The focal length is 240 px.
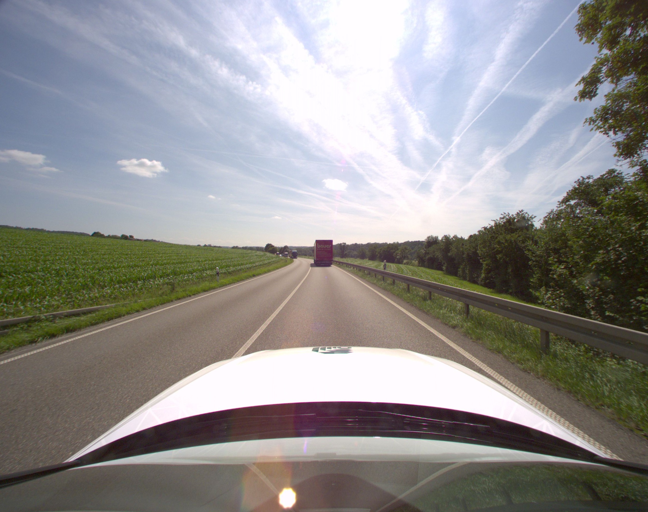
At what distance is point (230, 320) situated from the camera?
5.94 meters

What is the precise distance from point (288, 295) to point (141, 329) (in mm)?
5041

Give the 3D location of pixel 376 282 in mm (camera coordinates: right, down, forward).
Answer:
(2579, 1486, 13059)

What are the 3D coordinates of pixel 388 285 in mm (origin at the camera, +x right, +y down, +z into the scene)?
(2803, 1403, 11265)

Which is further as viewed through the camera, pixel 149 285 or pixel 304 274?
pixel 304 274

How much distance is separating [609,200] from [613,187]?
0.40m

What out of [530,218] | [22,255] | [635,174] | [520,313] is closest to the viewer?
[520,313]

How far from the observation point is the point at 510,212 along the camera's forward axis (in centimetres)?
3089

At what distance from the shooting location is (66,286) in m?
12.8

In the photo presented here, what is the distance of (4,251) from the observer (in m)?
24.0

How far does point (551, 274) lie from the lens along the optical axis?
6092 millimetres

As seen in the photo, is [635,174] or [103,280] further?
[103,280]

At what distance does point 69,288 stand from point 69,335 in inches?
444

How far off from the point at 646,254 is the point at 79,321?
1139 cm

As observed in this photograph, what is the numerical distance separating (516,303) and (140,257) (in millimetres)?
40120

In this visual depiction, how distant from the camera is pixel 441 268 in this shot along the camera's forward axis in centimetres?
7821

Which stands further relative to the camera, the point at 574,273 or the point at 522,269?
the point at 522,269

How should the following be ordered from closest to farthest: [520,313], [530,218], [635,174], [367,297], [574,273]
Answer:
[520,313], [635,174], [574,273], [367,297], [530,218]

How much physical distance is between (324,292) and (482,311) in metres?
6.00

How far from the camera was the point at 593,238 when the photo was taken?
5.41 m

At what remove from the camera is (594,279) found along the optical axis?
205 inches

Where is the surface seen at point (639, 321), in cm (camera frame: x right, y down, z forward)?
(527, 111, 411)

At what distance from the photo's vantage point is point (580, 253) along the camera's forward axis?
549cm
